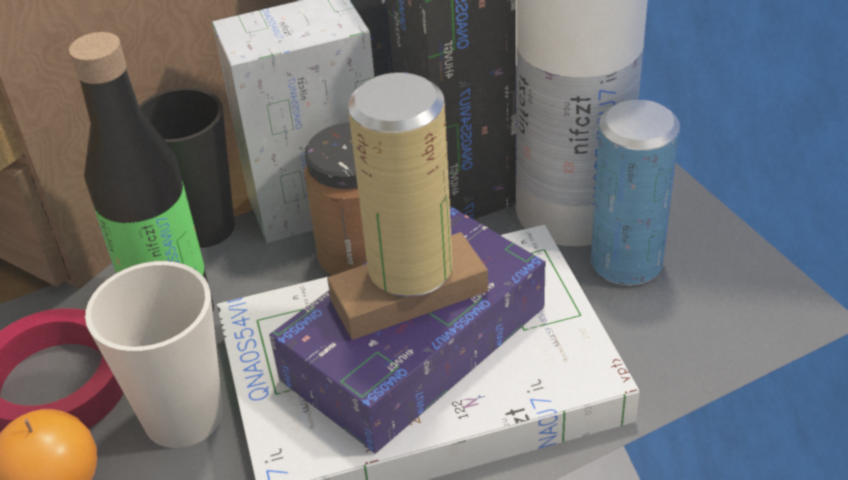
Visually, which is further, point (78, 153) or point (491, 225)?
point (491, 225)

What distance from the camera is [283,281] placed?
851mm

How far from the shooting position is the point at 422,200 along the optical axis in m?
0.641

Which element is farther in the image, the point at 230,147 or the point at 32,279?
the point at 230,147

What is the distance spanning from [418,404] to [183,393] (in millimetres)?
146

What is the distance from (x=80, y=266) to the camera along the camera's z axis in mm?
848

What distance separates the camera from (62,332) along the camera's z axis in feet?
2.646

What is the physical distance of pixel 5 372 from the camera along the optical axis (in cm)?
79.2

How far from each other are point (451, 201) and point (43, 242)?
0.303 m

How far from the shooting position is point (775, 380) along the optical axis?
1179 mm

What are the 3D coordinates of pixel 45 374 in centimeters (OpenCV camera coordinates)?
(-26.6, 9.5, 79.5)

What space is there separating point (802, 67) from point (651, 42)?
33.8 cm

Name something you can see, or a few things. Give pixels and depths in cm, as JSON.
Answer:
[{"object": "box", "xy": [289, 96], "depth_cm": 80.3}]

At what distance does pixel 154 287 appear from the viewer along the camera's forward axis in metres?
0.723

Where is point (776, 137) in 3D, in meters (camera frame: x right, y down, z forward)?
(0.332, -0.097, 1.063)

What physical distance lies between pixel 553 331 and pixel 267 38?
0.933 ft

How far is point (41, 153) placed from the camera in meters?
0.776

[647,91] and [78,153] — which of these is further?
[647,91]
